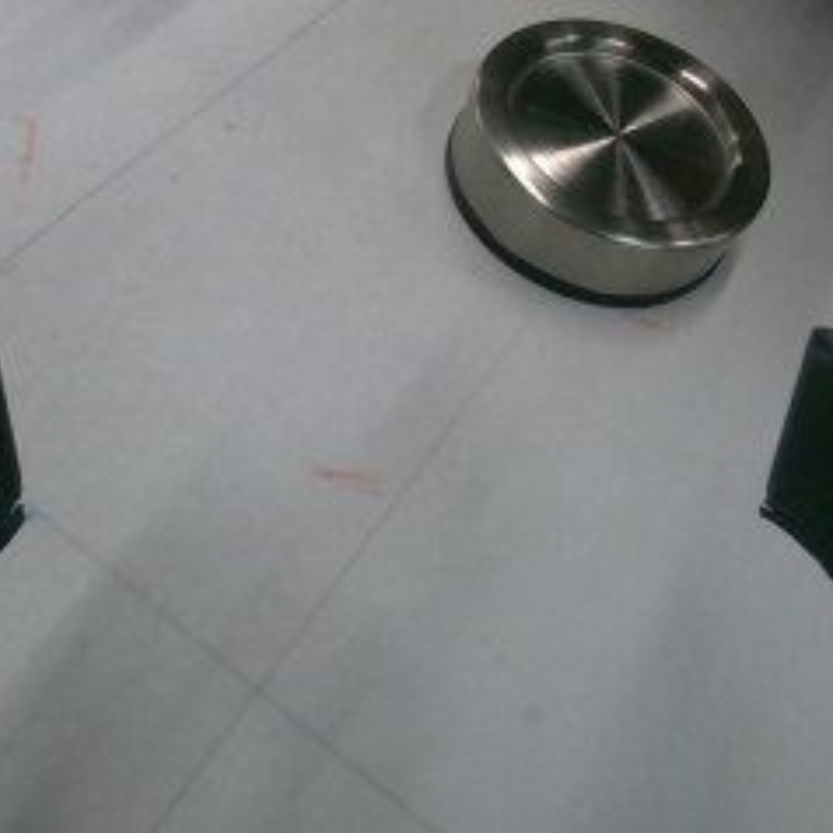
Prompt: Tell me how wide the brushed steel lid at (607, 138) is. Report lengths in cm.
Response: 7

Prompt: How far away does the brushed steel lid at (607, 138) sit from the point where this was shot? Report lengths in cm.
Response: 17

